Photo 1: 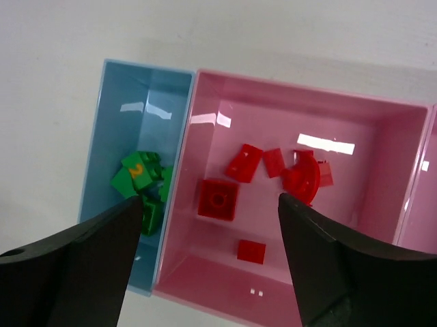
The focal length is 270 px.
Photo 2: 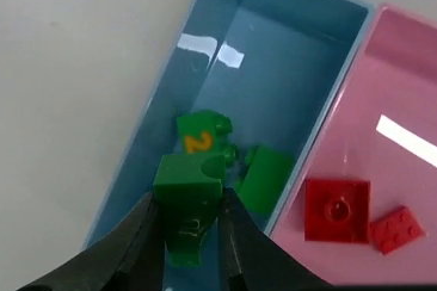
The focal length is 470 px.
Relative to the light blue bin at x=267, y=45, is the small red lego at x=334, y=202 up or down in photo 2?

Down

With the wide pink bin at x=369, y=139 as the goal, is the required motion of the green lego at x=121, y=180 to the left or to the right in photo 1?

Right

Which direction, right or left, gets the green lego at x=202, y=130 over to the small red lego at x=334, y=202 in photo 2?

Right

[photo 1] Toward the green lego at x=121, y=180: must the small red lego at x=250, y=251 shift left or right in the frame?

Left

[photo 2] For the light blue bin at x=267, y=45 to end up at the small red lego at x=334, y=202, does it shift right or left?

Right

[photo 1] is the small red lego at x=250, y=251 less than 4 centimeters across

Yes

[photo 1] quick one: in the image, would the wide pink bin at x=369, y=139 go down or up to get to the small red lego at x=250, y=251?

Down

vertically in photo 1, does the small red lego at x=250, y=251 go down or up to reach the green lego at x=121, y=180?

Up

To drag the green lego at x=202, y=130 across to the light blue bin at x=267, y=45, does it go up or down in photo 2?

Up

